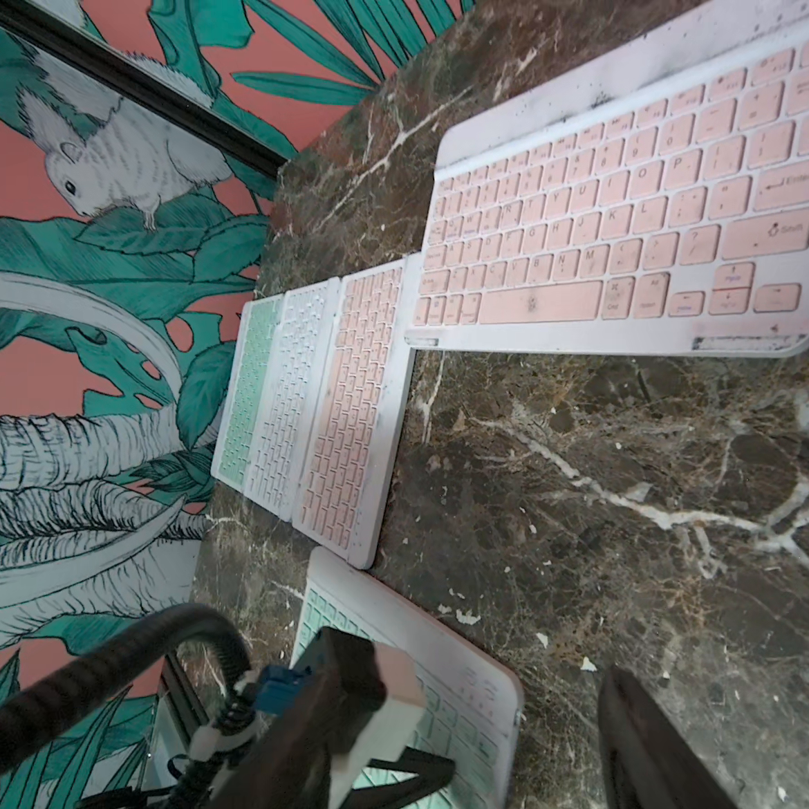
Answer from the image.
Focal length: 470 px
the pink keyboard at (653,214) left-right offset relative to the gripper (metres) ... right 0.081
fingertip plane to the pink keyboard at (653,214) (metres) ... 0.160
fingers-to-pink keyboard at (653,214) vertical offset, gripper frame (metres) ... up 0.074
